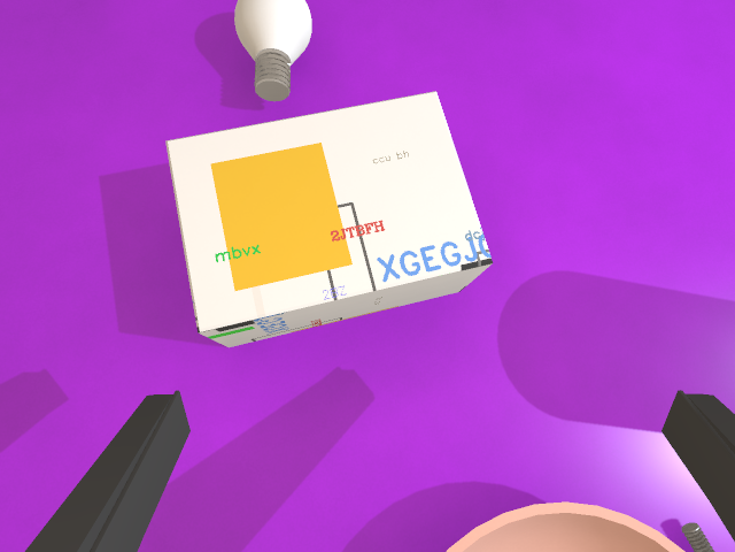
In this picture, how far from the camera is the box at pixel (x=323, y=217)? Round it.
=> 14 centimetres or so.
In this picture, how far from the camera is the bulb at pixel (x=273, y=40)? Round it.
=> 18 centimetres or so.
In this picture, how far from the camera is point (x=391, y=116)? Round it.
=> 15 centimetres or so.
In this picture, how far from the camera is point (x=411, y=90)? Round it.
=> 21 centimetres or so.
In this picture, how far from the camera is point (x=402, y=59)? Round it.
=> 21 centimetres or so.
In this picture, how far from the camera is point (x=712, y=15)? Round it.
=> 23 centimetres or so.
